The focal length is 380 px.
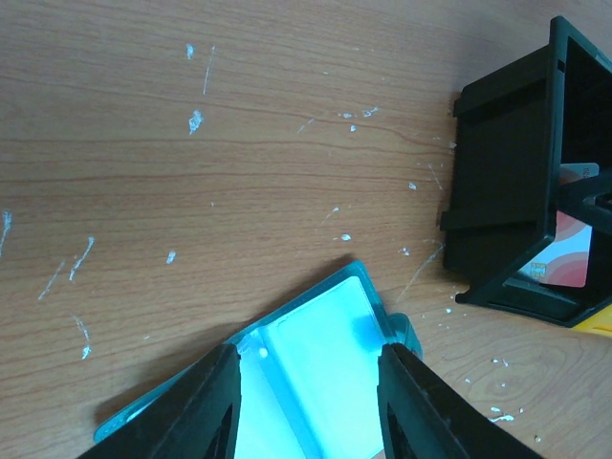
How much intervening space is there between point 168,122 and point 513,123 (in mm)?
214

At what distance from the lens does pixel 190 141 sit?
0.630ft

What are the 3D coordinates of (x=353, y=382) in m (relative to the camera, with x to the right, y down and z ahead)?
(0.028, 0.084, 0.207)

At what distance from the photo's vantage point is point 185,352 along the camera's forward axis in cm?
18.1

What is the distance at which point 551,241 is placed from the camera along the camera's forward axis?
0.661 feet

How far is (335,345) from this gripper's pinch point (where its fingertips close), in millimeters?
114

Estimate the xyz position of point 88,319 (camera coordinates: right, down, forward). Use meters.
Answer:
(-0.094, 0.039, 0.163)

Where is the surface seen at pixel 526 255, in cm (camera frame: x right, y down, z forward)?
(12.8, 1.4, 21.2)

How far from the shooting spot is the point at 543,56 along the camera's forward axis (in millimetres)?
236

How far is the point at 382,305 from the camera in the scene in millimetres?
225

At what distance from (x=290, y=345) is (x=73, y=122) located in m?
0.148

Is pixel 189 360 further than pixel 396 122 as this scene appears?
No

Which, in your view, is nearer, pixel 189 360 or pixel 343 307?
pixel 189 360

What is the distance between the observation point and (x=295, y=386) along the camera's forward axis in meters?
0.194

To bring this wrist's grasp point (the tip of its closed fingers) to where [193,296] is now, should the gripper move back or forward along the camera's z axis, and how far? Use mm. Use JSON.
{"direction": "forward", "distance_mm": 90}

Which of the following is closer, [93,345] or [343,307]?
[93,345]

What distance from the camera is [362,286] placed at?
217 millimetres

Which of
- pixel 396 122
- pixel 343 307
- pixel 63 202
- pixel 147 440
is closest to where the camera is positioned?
pixel 147 440

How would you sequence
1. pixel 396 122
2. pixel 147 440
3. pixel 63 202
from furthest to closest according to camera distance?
1. pixel 396 122
2. pixel 63 202
3. pixel 147 440

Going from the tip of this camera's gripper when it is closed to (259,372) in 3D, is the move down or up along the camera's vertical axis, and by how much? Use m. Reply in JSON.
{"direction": "down", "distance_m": 0.037}

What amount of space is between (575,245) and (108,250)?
0.993 feet

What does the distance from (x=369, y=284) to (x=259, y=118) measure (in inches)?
4.55

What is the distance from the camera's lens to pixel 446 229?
10.47 inches

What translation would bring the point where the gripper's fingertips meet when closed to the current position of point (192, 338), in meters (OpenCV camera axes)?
(-0.055, 0.018, 0.088)

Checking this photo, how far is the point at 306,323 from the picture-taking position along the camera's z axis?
0.199 m

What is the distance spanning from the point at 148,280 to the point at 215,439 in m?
0.112

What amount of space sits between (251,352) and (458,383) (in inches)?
6.44
